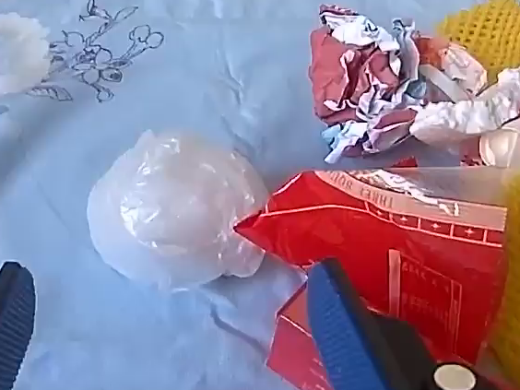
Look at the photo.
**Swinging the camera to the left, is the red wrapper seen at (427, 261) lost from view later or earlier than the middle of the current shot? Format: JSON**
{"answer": "earlier"}

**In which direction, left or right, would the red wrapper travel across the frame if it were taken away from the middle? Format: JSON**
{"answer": "right"}

